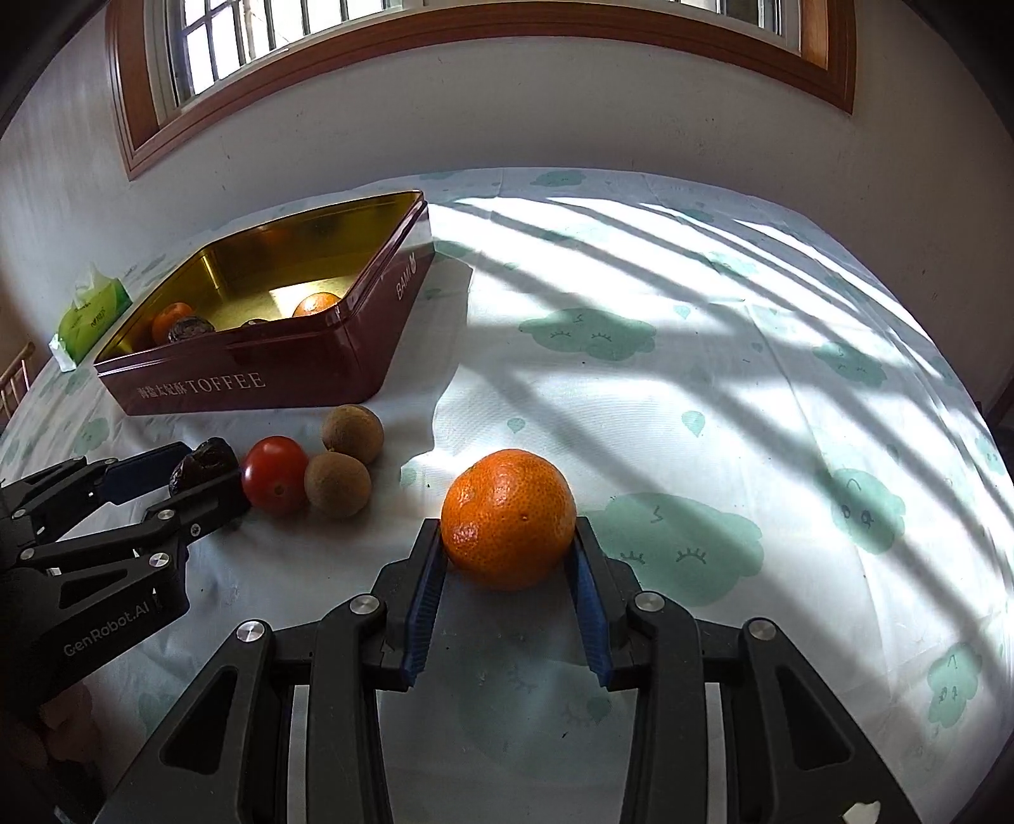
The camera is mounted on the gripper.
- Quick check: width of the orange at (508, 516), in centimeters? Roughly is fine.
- 4 centimeters
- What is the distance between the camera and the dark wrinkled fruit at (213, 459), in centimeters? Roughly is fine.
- 13 centimeters
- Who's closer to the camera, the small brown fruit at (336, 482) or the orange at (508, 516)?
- the orange
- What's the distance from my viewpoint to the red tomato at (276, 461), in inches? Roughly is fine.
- 5 inches
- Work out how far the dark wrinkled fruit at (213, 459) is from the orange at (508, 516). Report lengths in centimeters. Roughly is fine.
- 13 centimeters
